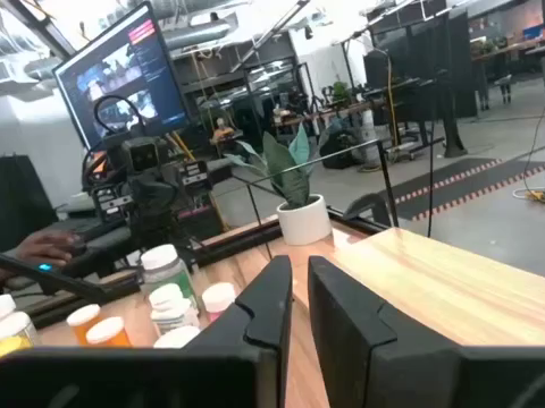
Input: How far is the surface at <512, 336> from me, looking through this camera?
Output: About 0.29 m.
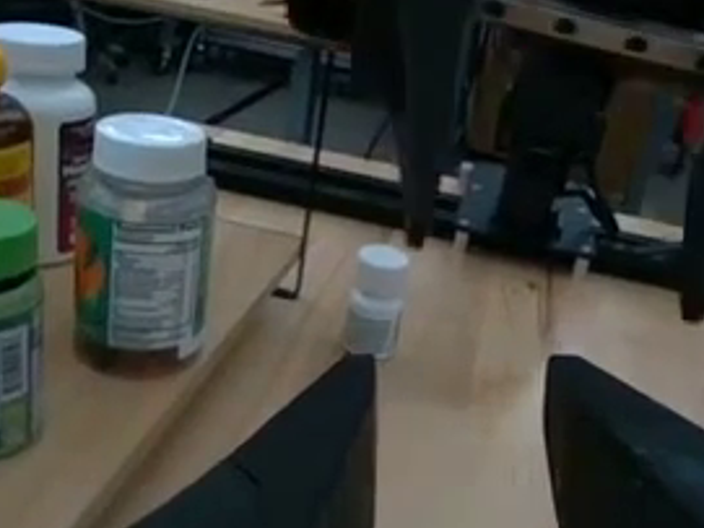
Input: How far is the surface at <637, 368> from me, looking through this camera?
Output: About 0.60 m.
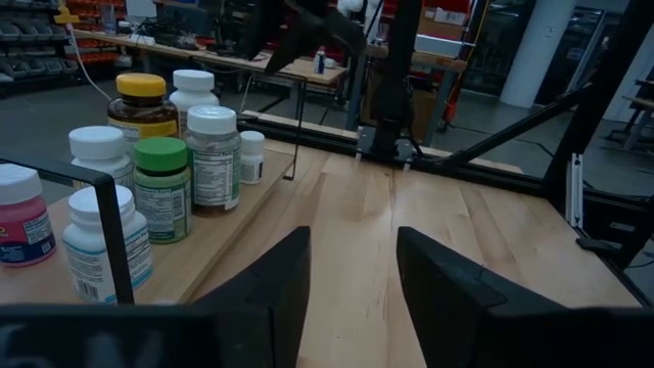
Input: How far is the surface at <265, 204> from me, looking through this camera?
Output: About 0.52 m.
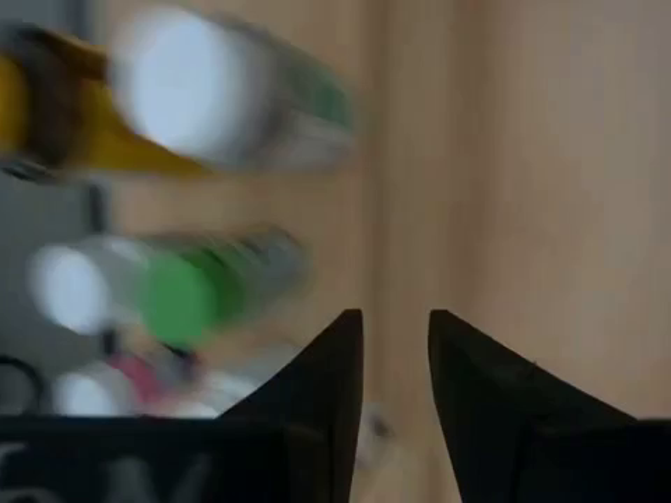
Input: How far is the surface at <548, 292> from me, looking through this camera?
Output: About 0.28 m.
